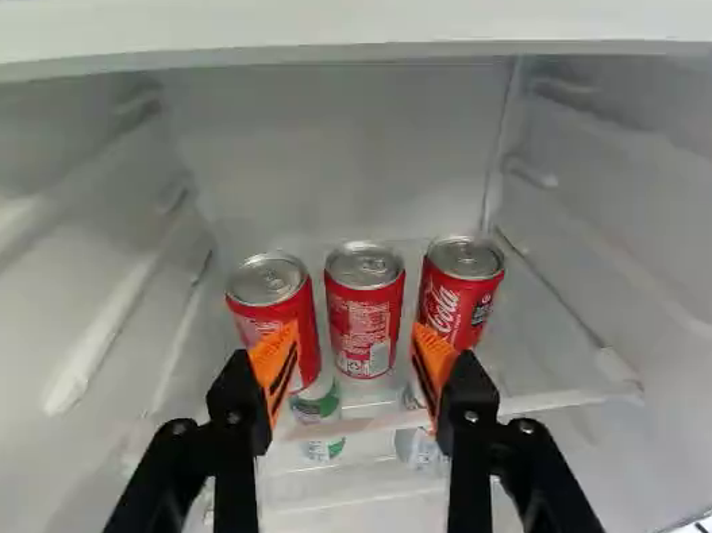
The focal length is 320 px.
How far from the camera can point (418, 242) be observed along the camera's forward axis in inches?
18.05

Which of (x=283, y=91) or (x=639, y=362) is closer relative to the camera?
(x=639, y=362)

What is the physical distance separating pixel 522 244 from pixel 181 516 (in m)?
0.403

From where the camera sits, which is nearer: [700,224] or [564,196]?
[700,224]

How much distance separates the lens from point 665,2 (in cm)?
10.3

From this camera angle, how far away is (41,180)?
0.573 ft

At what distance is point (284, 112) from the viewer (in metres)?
0.357

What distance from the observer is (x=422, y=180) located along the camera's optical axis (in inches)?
16.37

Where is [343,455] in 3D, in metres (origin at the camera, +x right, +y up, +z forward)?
(-0.015, -0.231, 0.383)

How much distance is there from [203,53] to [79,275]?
17.1 centimetres

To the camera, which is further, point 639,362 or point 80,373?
point 639,362

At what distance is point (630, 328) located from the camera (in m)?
0.256

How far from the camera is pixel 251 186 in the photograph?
39.6 centimetres

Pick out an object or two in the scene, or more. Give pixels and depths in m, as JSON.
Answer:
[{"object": "mid can", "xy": [364, 312], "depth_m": 0.219}]

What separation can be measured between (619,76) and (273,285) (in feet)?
1.010

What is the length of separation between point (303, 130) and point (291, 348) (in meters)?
0.274

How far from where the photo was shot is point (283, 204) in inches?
16.23

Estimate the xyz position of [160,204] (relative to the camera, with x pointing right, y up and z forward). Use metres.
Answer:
(-0.182, 0.058, 0.301)
